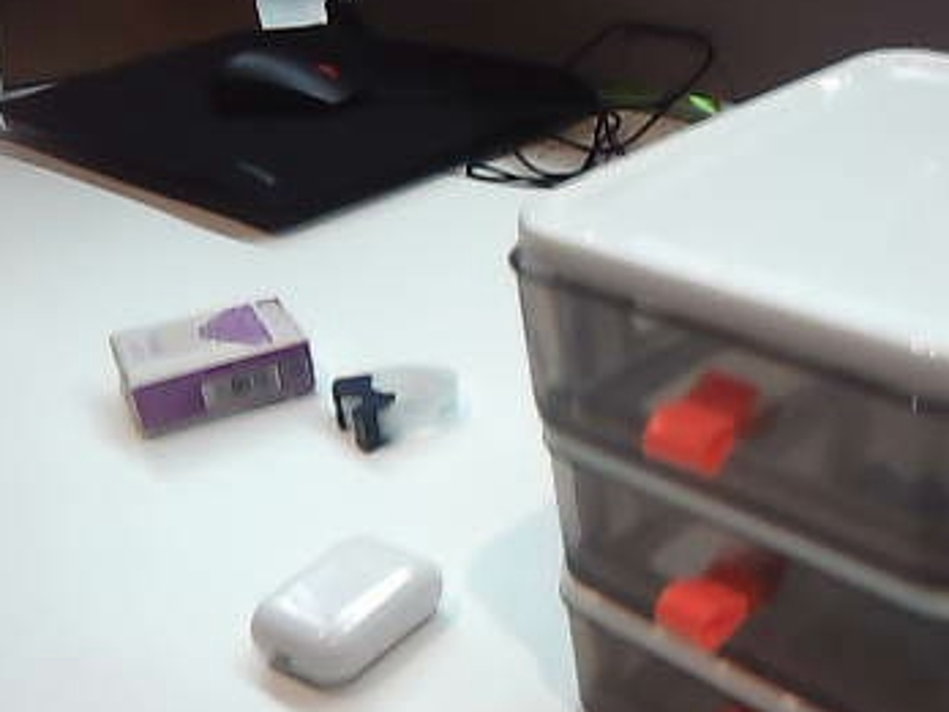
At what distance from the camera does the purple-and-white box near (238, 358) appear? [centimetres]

52.6

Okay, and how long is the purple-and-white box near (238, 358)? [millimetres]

75

